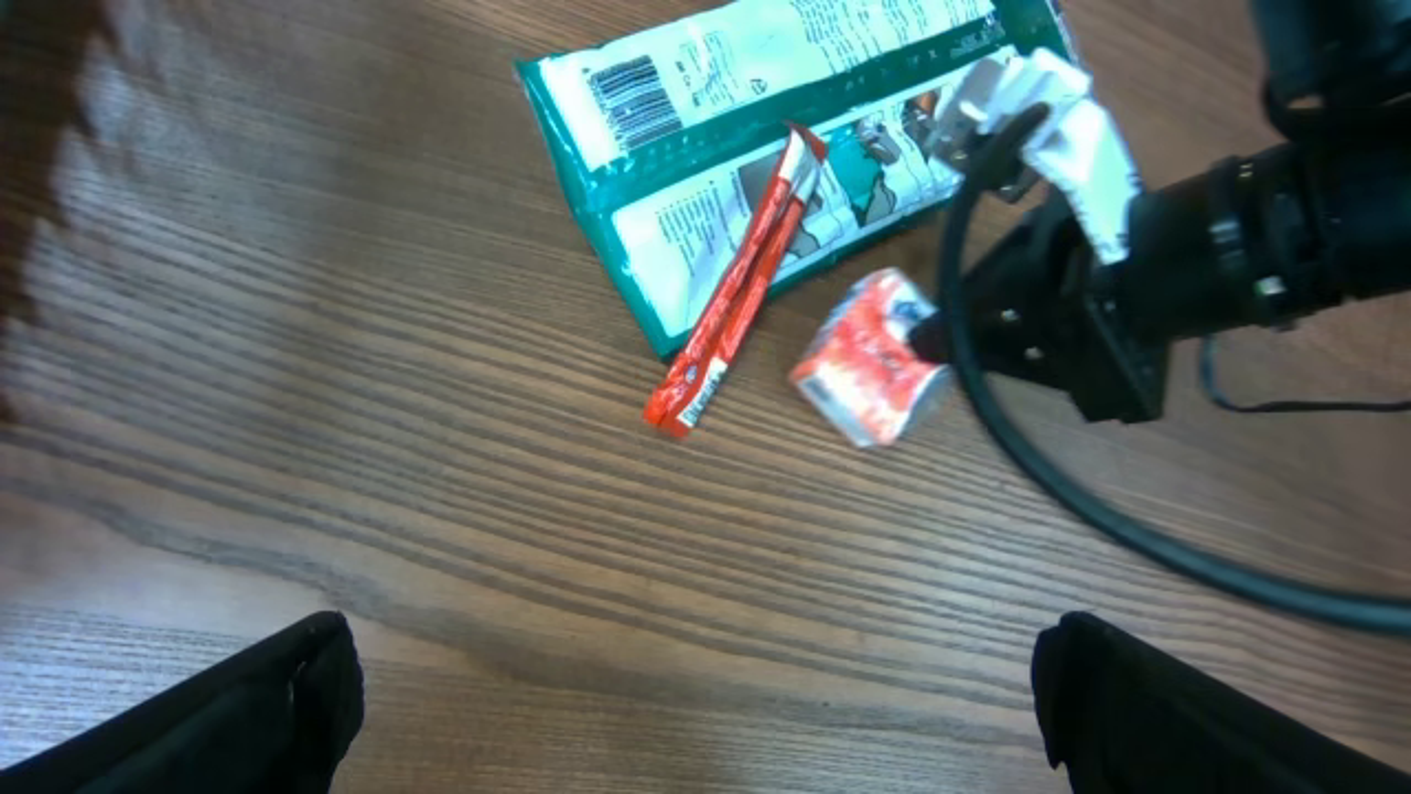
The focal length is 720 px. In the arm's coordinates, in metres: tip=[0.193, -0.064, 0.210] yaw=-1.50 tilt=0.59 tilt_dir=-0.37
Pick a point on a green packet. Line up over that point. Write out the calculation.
Green packet: pixel (664, 106)
Spot straight below the gripper: (563, 510)
Error right in the picture ≈ 0.039 m
Error up in the picture ≈ 0.179 m
Picture right, in the arm's axes = (cos(yaw), sin(yaw)) = (cos(-1.50), sin(-1.50)) = (0.071, -0.997)
Picture up, in the arm's axes = (-sin(yaw), cos(yaw)) = (0.997, 0.071)
Move = error right * picture right + error up * picture up = 0.039 * (0.071, -0.997) + 0.179 * (0.997, 0.071) = (0.181, -0.026) m
New position = tip + move = (0.193, -0.064) + (0.181, -0.026) = (0.374, -0.090) m
Distance to move = sqrt(0.181^2 + (-0.026)^2) = 0.183 m
Already lined up (within 0.02 m)? 0.183 >= 0.02, so no
